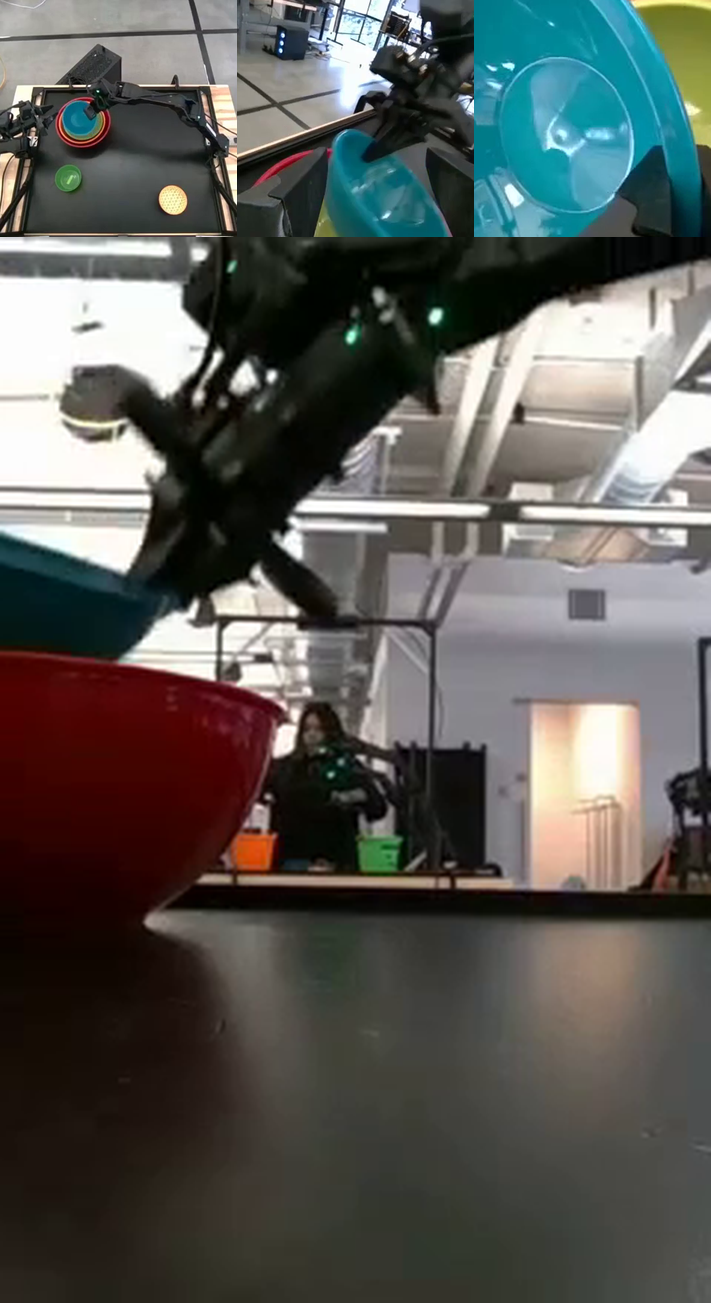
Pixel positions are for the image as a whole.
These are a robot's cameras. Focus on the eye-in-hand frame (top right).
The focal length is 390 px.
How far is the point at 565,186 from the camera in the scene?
0.530 ft

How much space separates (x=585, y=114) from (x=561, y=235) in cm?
5.0

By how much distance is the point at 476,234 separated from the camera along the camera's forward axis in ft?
0.555

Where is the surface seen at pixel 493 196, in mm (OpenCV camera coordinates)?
(-42, 34, 174)

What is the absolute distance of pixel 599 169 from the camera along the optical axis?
151 millimetres

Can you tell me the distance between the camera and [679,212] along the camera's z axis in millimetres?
83

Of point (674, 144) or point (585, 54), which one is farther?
point (585, 54)

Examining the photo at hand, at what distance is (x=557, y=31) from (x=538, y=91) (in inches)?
1.19

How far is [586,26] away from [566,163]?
60mm

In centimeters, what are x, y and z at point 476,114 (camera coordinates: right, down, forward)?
(-5.0, -0.2, 17.5)

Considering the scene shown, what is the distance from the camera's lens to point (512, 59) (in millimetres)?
158

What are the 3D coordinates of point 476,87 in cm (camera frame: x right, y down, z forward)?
(-4.9, -1.4, 17.0)

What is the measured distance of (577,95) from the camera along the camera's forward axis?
0.149m

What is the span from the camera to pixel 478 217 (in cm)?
17.2

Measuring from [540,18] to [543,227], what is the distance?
3.33 inches

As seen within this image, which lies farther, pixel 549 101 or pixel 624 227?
pixel 549 101

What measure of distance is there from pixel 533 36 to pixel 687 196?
90mm

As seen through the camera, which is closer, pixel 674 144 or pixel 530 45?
pixel 674 144

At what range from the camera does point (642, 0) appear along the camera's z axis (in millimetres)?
230

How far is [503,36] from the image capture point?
151mm
